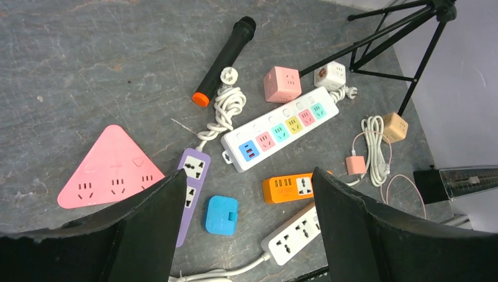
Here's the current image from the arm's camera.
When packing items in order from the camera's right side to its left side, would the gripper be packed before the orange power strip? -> No
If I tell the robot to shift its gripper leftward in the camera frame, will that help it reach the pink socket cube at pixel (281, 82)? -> No
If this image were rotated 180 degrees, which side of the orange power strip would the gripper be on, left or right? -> Right
